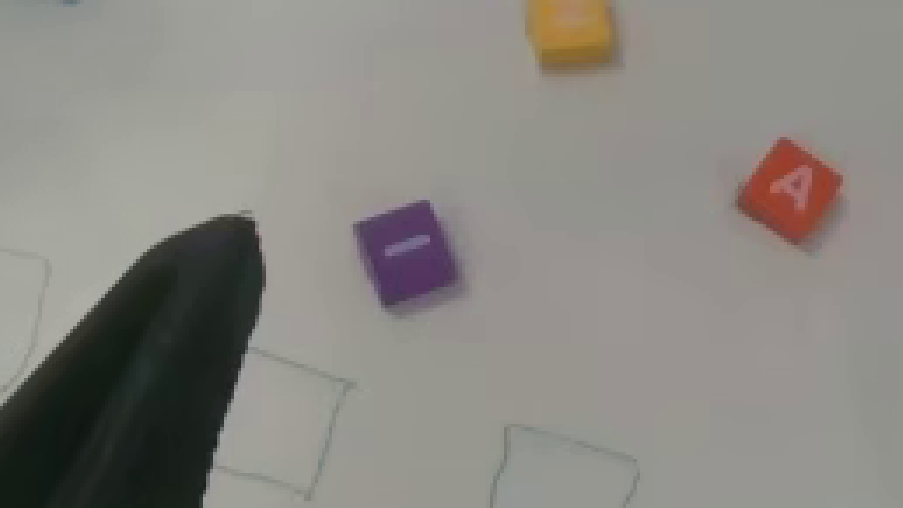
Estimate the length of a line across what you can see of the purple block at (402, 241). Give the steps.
Actual size ≈ 3.4 cm
Opposite edges: (391, 210), (422, 296)
Apparent size = √((422 - 391)² + (296 - 210)²) = 91 px
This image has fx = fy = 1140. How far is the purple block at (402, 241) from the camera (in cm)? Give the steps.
Distance from the camera = focal length · actual size / apparent size = 1140 · 3.4 / 91 = 42.6 cm
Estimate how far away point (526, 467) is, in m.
0.412
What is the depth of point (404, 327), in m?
0.422
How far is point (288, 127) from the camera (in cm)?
43.9
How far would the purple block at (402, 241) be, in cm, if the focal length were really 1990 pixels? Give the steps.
Distance from the camera = focal length · actual size / apparent size = 1990 · 3.4 / 91 = 74.4 cm
